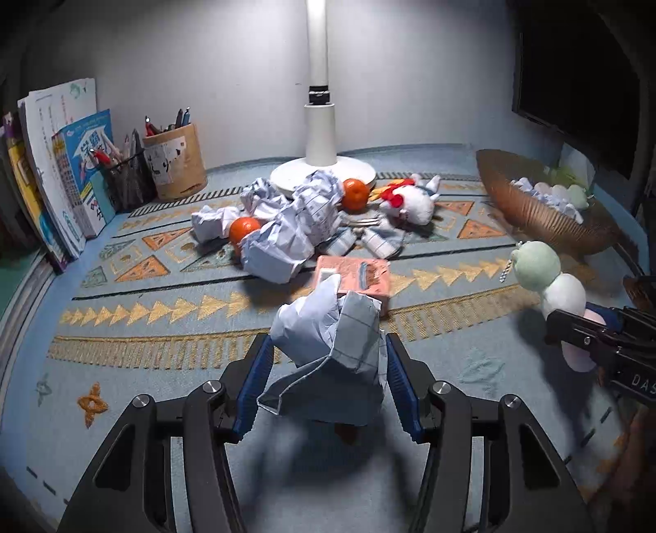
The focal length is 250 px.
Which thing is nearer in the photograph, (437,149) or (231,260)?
(231,260)

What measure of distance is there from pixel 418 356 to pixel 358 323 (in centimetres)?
9.4

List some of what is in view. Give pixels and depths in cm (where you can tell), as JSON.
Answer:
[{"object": "ribbed brown wicker basket", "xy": [533, 213], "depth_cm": 20.5}, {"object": "crumpled paper ball", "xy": [332, 328]}, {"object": "white desk lamp", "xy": [322, 135], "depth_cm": 34.3}, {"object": "patterned woven mat", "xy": [164, 328], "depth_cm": 17.7}, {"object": "small orange cardboard box", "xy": [361, 279], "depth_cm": 18.5}]

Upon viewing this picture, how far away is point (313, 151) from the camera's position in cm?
36.3

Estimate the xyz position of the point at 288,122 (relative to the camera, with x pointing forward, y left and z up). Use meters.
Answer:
(0.389, 0.066, 0.270)

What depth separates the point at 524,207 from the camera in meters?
0.21

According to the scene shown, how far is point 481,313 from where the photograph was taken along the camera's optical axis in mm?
180

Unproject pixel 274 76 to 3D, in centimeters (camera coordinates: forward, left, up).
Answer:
(32.6, 8.5, 33.7)

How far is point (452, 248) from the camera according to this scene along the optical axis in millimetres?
244

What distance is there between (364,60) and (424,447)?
0.52 metres

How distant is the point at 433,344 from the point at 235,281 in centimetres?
17.3

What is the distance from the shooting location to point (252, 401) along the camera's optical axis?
7.6cm

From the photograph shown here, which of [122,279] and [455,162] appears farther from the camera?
[455,162]

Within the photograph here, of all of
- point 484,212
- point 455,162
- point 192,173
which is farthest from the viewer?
point 455,162

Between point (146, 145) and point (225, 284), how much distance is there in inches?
11.86

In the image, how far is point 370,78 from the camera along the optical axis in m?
0.34

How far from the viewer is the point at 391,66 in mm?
329

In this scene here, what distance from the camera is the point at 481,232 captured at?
26.8 cm
